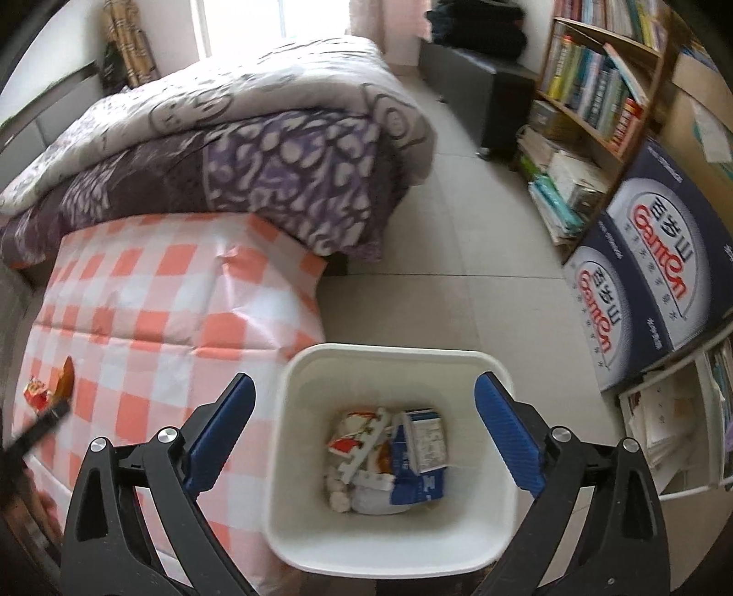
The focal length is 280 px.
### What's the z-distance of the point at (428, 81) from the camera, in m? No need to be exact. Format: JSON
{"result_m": 1.44}

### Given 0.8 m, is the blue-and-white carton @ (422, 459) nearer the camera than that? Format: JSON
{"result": true}

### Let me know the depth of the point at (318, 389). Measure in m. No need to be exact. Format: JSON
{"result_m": 0.31}

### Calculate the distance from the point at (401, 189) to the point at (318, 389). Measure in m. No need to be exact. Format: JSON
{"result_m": 0.36}

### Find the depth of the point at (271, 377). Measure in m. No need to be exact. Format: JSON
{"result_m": 0.25}

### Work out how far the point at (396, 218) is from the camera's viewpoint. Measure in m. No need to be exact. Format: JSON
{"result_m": 0.75}

